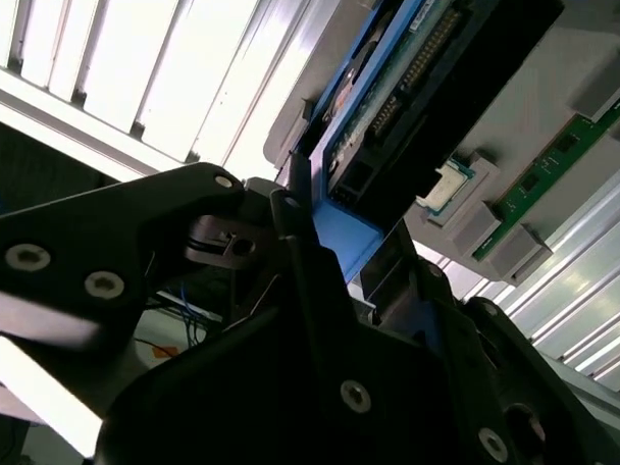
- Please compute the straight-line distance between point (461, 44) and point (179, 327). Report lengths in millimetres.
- About 1345 mm.
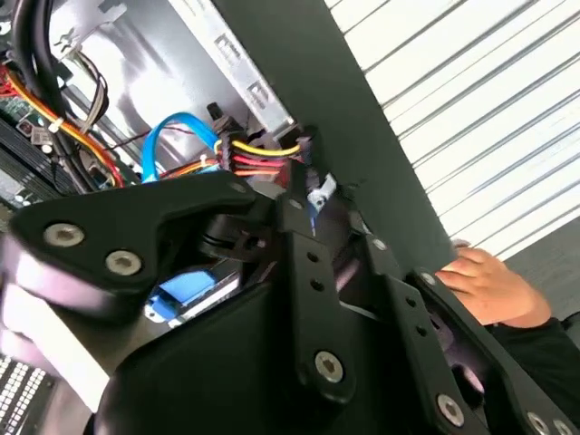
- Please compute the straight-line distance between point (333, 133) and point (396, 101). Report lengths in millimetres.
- About 215 mm.
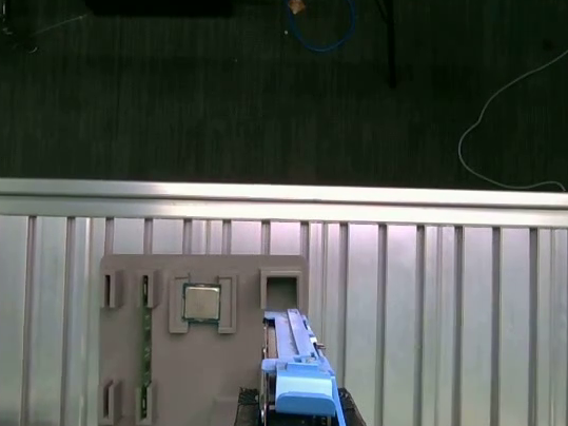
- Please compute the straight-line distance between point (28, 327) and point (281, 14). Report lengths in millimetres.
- About 1163 mm.
